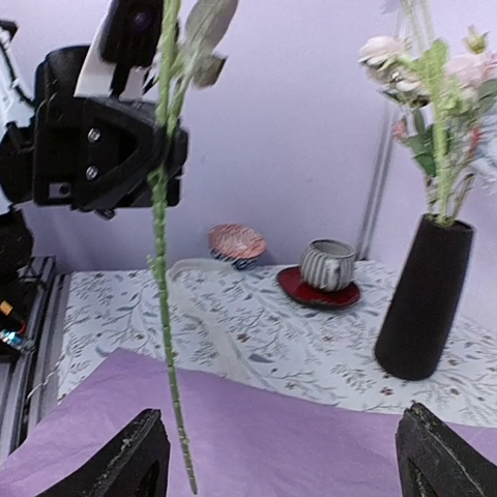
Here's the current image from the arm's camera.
[request] When the black vase is dragged toward the photo's centre, which side of it leads, left or right?
[reply] left
[request] Is the gripper's left side, from the camera's view, the side facing the black vase?
[reply] no
